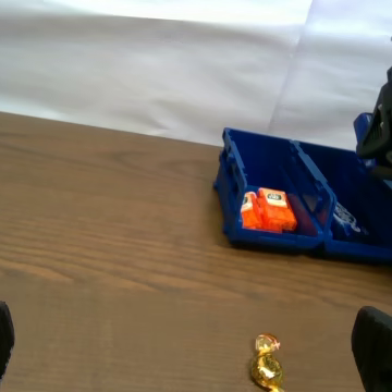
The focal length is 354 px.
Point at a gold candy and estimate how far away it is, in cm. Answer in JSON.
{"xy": [267, 363], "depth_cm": 27.1}
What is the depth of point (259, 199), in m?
0.416
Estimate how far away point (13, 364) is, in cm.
24.5
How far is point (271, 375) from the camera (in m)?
0.263
